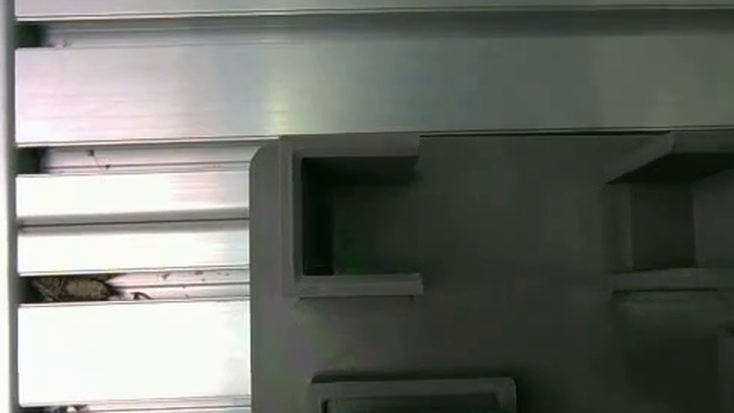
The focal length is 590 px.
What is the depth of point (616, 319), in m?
0.177
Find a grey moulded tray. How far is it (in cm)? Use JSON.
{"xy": [706, 205], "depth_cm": 17.2}
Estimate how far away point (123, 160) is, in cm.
18.4
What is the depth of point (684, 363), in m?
0.178
